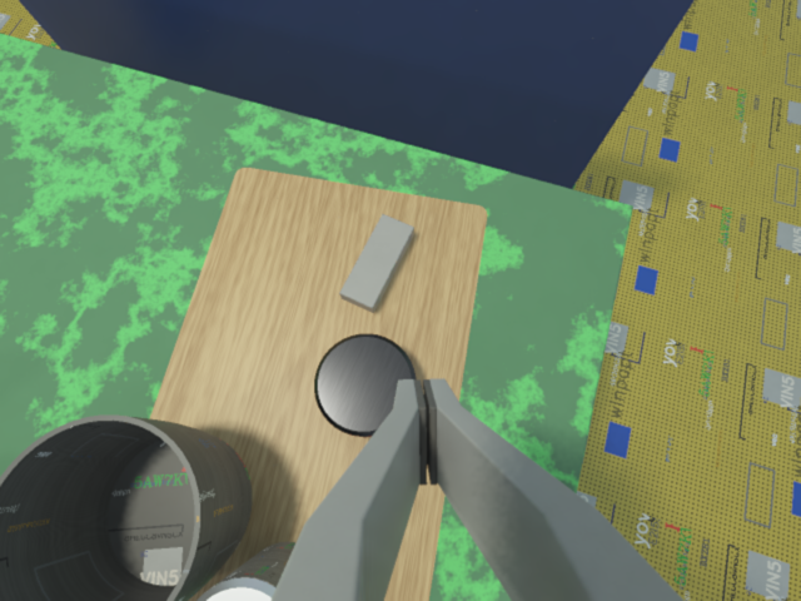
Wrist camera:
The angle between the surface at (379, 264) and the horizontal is 0 degrees.
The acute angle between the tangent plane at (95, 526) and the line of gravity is 8 degrees.
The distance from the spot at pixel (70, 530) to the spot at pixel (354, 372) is 23.6 centimetres.
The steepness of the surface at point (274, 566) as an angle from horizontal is 90 degrees.
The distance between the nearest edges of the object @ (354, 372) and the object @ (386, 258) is 2.6 centimetres.
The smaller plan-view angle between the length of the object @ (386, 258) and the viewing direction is 28 degrees.
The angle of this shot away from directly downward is 18 degrees.
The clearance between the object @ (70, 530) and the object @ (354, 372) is 7.5 centimetres.
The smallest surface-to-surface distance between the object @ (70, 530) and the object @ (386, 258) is 15.7 centimetres.
